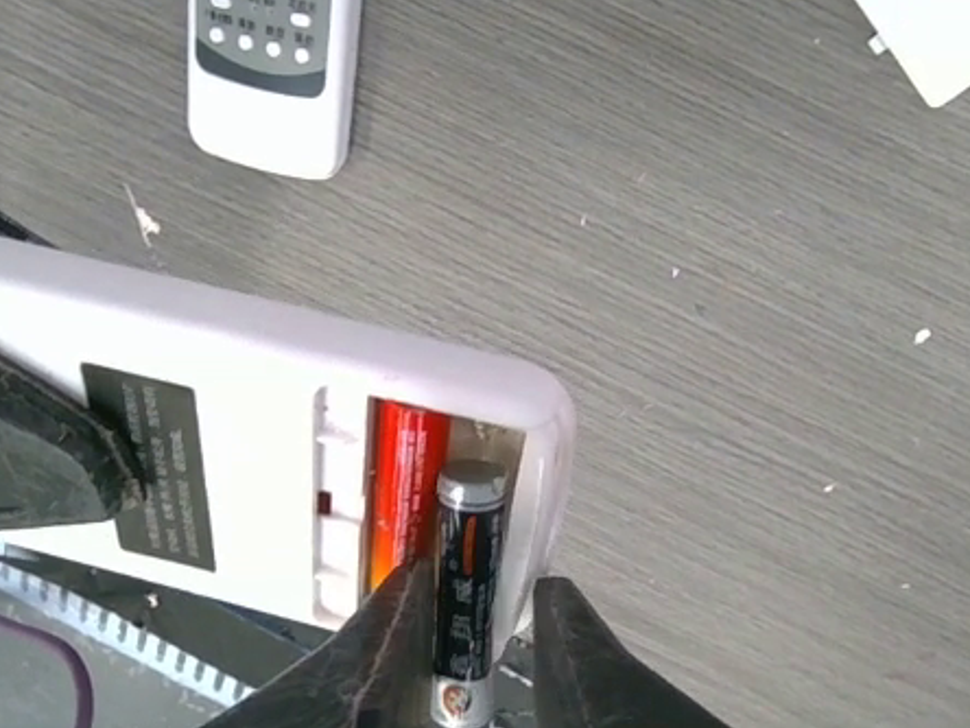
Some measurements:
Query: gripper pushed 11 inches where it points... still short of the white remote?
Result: No
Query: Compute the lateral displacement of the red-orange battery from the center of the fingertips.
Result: 0.3 inches left
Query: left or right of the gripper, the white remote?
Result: Left
